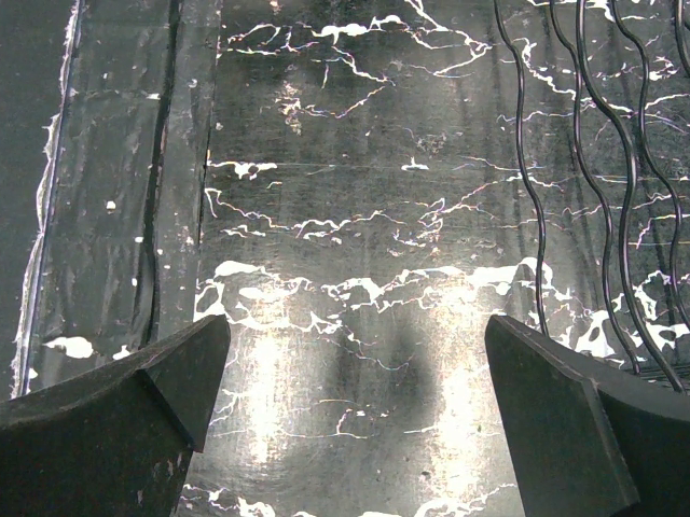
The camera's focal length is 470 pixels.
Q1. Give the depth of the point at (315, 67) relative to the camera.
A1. 30.6 cm

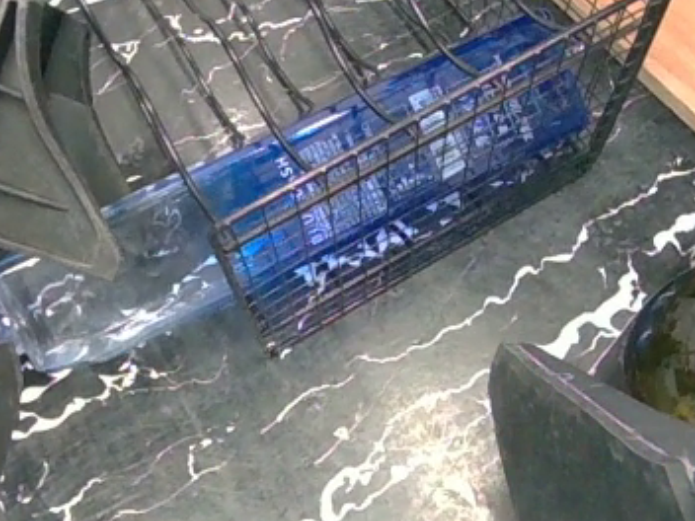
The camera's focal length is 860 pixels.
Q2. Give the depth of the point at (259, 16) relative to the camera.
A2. 50.7 cm

